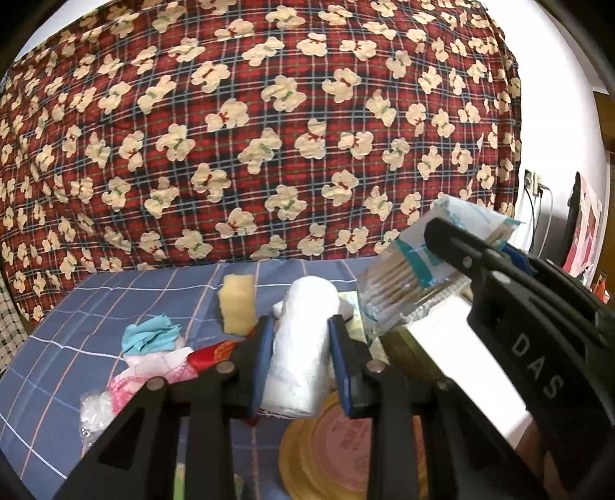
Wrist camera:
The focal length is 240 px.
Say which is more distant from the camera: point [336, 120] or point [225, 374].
Point [336, 120].
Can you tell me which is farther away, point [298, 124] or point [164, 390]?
Point [298, 124].
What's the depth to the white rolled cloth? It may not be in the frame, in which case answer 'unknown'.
10.3 centimetres.
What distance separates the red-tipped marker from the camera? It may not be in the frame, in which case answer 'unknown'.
unknown
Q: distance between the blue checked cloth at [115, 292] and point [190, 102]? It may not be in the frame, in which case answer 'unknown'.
38.0 centimetres.
